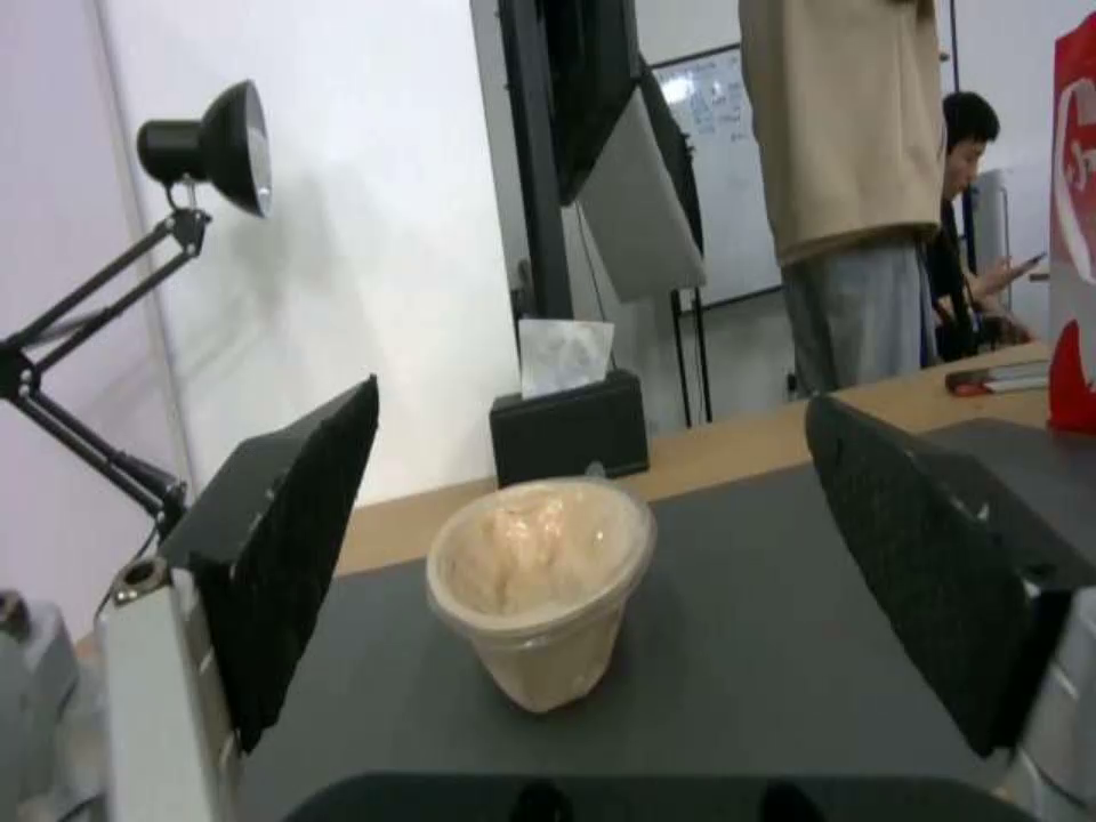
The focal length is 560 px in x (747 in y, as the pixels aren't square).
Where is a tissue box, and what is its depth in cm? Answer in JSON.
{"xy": [554, 435], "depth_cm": 71.3}
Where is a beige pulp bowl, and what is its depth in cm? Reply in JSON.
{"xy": [534, 569], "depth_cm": 43.5}
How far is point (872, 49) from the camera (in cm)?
115.4
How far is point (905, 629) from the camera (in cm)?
9.7
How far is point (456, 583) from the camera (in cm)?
37.4
